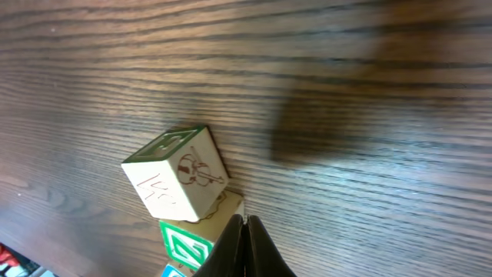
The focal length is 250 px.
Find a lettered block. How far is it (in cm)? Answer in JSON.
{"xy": [174, 170], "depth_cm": 9.4}
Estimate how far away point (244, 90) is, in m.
0.096
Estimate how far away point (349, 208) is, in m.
0.103
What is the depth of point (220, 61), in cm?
9.5
